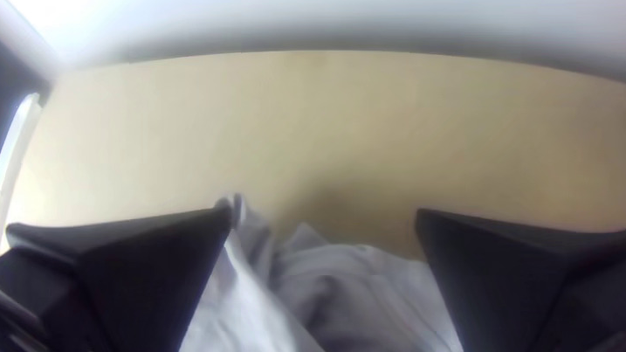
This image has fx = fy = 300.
- How much deeper does point column 519, row 28 sit in the image than point column 526, row 71?
- 2.4 in
- Is it point column 273, row 203 or point column 184, row 70 that's closer to the camera?
- point column 273, row 203
- What is the distance between point column 525, row 106 and point column 526, row 71, measured point to point?
- 1.4 in
- Point column 525, row 103 or point column 550, row 216: which one is nearer the camera?
- point column 550, row 216
- Guess how far point column 525, row 106 is from the lens.
- 7.1 in
- What distance separates point column 273, row 203 from point column 550, row 216?
- 7.6 in
